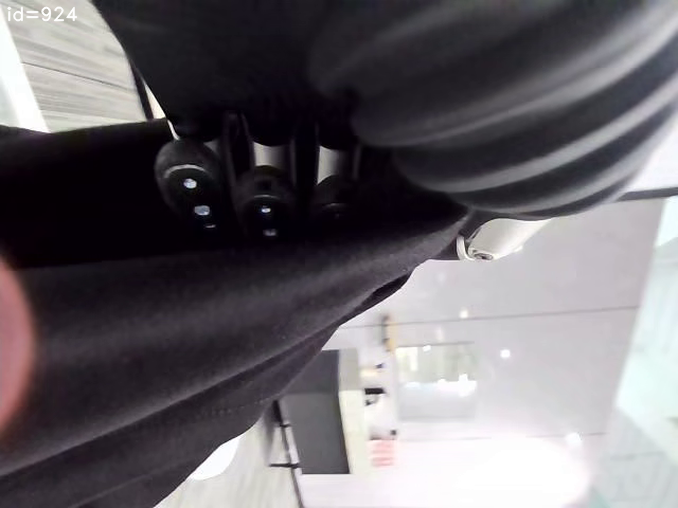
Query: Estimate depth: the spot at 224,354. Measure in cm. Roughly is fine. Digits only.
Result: 7
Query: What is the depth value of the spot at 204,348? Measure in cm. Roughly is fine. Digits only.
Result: 6
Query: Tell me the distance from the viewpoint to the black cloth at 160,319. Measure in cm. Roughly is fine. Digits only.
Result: 6
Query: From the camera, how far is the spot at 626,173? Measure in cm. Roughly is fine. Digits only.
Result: 6
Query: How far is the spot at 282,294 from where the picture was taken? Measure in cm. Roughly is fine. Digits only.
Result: 7
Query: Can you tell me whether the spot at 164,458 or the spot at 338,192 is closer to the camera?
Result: spot at 338,192
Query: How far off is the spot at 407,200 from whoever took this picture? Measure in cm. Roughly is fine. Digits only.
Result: 9
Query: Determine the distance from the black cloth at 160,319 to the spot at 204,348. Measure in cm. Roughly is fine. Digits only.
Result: 1
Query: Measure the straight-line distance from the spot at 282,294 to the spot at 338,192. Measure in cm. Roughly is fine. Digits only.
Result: 3
